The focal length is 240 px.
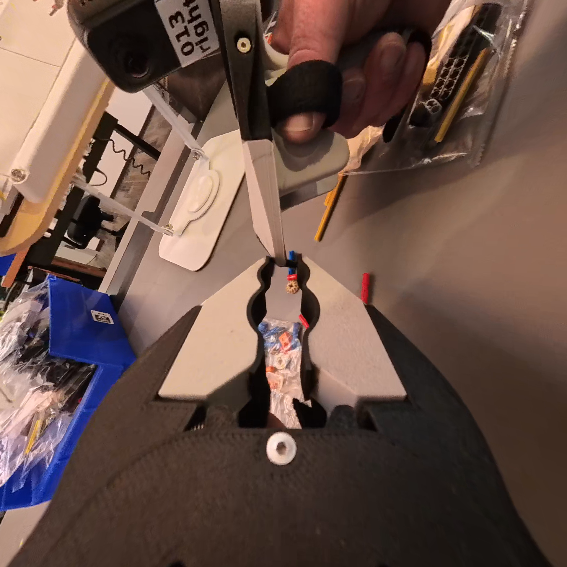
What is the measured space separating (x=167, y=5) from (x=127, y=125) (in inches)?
189.17

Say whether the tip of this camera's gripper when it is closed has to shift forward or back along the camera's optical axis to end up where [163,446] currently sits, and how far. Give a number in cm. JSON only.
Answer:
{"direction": "back", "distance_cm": 10.2}

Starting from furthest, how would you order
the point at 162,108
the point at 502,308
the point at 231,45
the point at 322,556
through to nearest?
the point at 162,108 → the point at 502,308 → the point at 231,45 → the point at 322,556

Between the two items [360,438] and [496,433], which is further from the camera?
[496,433]

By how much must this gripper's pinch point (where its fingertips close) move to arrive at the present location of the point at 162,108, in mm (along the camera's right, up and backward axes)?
(-160, 215, -162)

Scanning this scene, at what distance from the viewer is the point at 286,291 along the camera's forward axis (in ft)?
0.724

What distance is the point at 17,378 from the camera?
0.949 ft

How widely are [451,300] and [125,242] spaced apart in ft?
2.083

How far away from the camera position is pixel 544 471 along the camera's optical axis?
0.103 meters

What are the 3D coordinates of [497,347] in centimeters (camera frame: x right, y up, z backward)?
(11.1, -3.3, -12.3)

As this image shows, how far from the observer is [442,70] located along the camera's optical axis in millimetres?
182

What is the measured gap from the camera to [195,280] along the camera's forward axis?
1.060 feet

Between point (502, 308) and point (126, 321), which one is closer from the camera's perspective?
point (502, 308)

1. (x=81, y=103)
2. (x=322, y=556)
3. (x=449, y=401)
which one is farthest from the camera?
(x=81, y=103)

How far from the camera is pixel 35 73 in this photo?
21.4cm

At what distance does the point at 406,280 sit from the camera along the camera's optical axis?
0.160 meters

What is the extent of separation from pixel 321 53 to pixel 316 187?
6.5 cm

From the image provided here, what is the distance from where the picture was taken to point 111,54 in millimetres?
141

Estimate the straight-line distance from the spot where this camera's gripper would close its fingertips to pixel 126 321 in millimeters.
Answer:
393

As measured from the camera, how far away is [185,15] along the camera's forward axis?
0.141 meters

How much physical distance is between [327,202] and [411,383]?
0.180 meters

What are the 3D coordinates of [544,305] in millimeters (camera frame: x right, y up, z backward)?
(129, -11, -118)

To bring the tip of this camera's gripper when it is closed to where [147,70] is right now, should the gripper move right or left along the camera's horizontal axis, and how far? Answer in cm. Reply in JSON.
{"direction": "left", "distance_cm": 9.0}

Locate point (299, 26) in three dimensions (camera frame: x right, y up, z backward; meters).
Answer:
(0.007, 0.119, -0.110)

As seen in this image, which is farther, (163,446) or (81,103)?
(81,103)

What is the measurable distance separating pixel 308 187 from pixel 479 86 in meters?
0.141

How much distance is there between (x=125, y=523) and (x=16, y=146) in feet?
1.013
